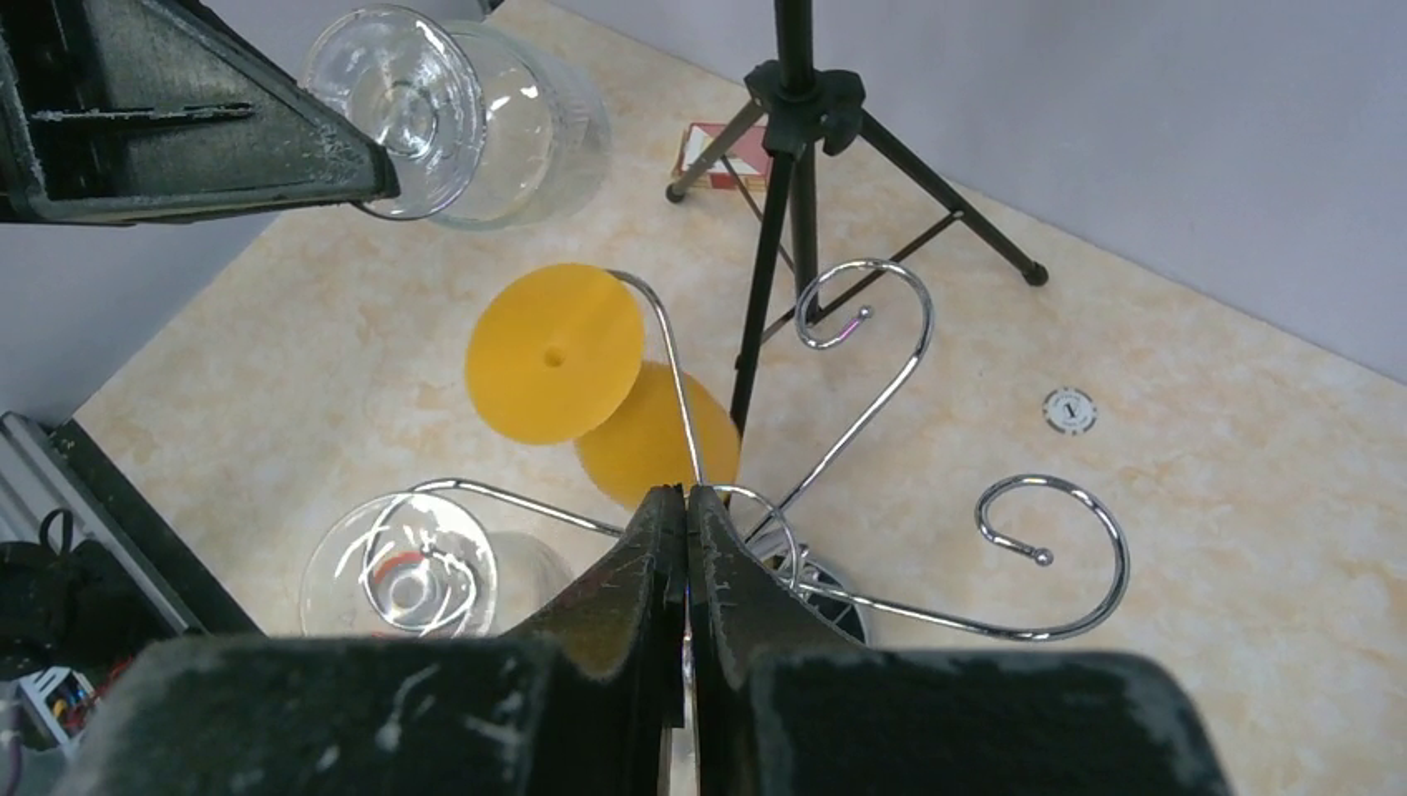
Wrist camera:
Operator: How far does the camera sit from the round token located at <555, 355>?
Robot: Roughly 28.3 cm.
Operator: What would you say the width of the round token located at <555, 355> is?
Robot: Roughly 7.5 cm.
